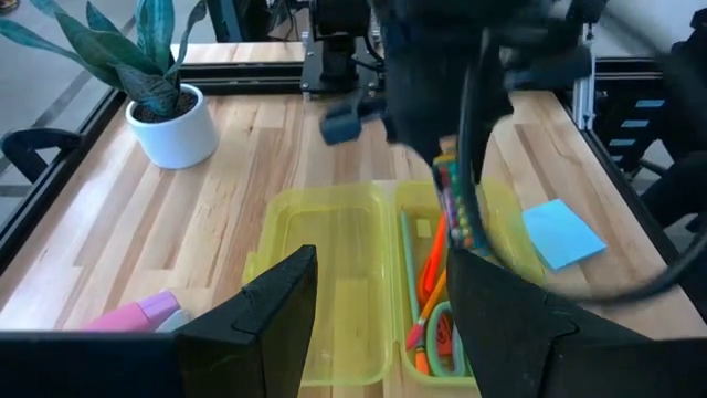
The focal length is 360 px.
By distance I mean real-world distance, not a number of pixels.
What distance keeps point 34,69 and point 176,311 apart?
2.837 meters

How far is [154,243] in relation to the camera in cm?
40.8

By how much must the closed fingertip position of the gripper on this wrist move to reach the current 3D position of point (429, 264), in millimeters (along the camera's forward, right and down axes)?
(266, 67, 46)

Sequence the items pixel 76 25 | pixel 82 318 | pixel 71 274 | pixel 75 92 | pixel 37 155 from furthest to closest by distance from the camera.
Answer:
pixel 75 92 > pixel 37 155 > pixel 71 274 > pixel 82 318 > pixel 76 25

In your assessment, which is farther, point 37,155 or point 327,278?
point 37,155

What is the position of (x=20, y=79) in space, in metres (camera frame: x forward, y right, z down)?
(2.161, -2.045, -0.750)

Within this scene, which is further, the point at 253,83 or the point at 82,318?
the point at 253,83

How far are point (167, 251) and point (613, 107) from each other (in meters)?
0.725

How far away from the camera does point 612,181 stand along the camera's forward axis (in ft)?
1.510

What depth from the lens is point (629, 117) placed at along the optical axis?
622 mm

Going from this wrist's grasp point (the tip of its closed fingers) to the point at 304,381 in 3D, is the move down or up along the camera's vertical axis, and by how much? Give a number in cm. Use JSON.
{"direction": "down", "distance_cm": 13.8}

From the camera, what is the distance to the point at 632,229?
0.409 metres

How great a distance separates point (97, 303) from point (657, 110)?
0.861 meters

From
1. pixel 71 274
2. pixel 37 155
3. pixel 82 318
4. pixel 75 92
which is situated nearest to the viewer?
pixel 82 318

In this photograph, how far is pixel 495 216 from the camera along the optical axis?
0.419 m

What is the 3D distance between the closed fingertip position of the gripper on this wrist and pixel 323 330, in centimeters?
25.6

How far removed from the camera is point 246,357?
2.00 inches

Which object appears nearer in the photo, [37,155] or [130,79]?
[130,79]

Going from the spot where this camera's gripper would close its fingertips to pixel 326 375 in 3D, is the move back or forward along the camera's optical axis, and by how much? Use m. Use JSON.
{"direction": "forward", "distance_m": 0.204}

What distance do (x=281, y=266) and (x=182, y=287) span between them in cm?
33.4

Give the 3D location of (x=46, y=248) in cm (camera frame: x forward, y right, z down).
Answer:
(40.5, -35.3, 5.2)

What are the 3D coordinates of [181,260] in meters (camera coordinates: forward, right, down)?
(0.393, -0.192, 0.064)

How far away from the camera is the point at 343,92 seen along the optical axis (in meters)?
0.582

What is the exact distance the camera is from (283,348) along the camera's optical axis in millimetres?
69

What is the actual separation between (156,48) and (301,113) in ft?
0.720

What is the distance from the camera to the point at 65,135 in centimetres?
48.4

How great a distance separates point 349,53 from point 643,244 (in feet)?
1.533
